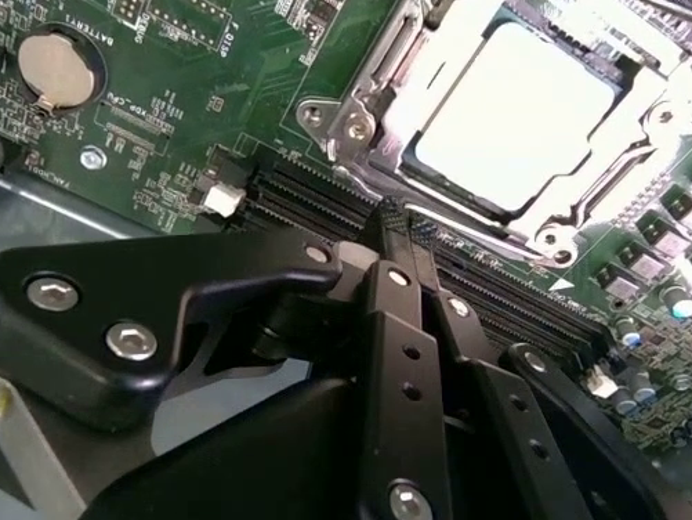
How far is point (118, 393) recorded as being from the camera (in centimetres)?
6.7

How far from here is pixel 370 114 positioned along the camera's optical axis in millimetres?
152

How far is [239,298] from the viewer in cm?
9.7

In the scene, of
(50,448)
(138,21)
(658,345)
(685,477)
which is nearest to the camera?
(50,448)

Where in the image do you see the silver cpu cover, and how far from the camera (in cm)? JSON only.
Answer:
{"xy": [375, 79], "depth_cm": 14.6}

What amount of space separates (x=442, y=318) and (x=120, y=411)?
68 mm

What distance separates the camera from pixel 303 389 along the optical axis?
0.275 feet

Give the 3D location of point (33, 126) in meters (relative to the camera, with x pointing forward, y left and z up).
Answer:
(0.165, 0.093, 0.040)

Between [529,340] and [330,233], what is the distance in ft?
0.283

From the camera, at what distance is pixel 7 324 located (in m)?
0.067

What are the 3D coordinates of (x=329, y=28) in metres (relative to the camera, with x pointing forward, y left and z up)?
(0.145, 0.004, 0.060)

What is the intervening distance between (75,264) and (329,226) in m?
0.103

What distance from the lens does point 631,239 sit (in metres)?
0.177

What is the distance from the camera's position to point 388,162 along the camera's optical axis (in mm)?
158

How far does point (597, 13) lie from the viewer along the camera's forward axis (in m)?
0.137

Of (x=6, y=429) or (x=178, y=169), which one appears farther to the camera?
(x=178, y=169)

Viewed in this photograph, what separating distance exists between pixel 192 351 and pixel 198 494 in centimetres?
3.7

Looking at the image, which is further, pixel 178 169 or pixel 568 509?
pixel 178 169
